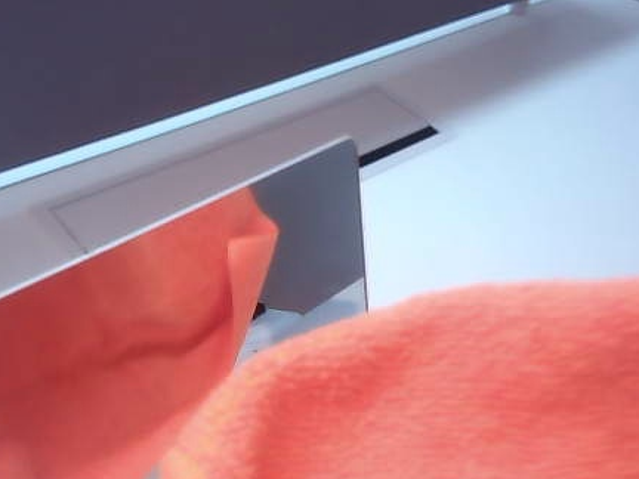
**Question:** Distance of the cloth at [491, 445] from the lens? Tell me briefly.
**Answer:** Roughly 0.133 m from the viewpoint.

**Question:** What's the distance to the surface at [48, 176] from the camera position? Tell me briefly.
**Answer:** 0.557 m.

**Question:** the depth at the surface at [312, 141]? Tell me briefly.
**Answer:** Somewhere near 0.643 m.

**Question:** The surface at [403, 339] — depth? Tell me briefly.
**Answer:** Roughly 0.137 m.

